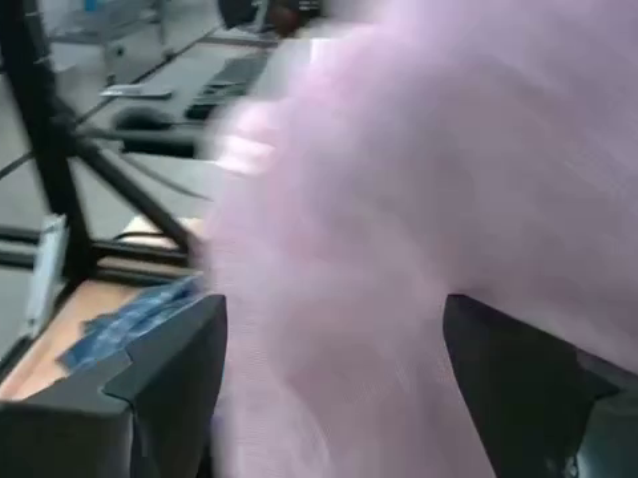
The spot at (x=323, y=278) sits 119 millimetres from the camera.
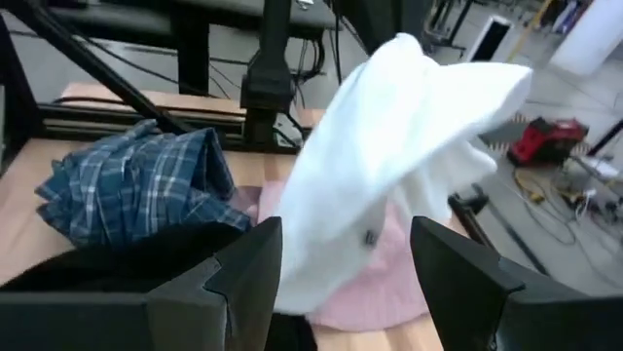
The spot at (x=130, y=178) sits 347 millimetres from the camera.
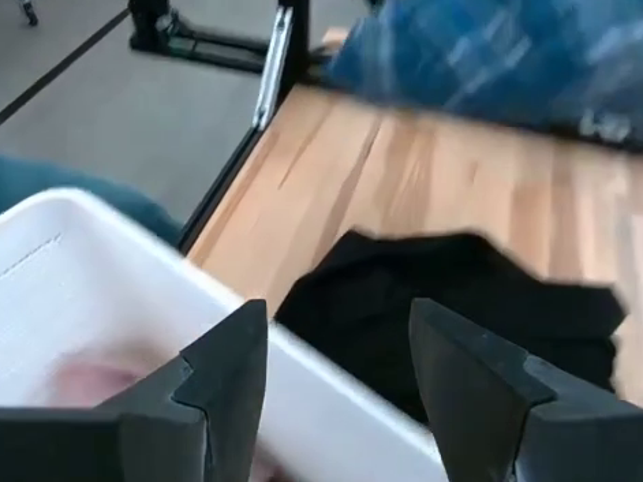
The spot at (x=189, y=164) sits 1808 millimetres from the camera.
